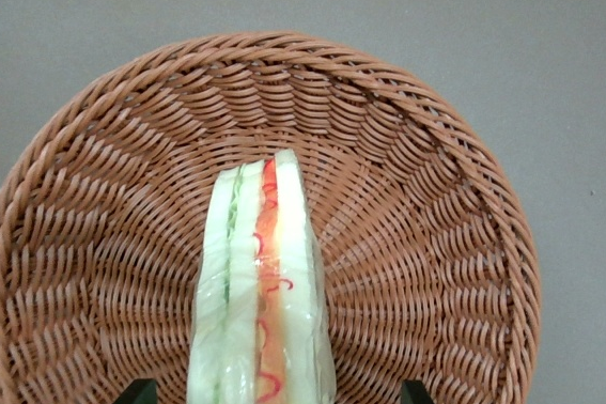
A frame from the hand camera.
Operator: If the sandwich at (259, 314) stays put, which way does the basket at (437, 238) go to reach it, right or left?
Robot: Left.
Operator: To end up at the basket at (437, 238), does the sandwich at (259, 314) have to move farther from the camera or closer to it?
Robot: Farther.
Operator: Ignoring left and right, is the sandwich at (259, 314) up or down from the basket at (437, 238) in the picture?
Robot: Down.
